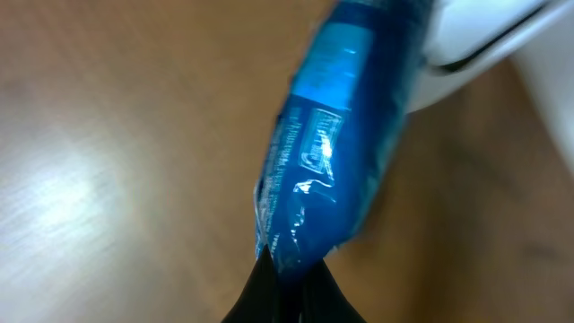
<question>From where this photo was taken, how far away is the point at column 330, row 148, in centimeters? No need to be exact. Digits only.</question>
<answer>7</answer>
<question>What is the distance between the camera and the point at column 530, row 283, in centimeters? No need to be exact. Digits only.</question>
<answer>29</answer>
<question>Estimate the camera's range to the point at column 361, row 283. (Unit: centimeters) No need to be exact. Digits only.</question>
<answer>25</answer>
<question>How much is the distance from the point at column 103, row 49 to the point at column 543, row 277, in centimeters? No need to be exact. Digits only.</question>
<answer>44</answer>
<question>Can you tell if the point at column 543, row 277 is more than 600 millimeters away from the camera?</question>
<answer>No</answer>
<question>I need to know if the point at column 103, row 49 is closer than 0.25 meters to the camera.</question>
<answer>Yes</answer>
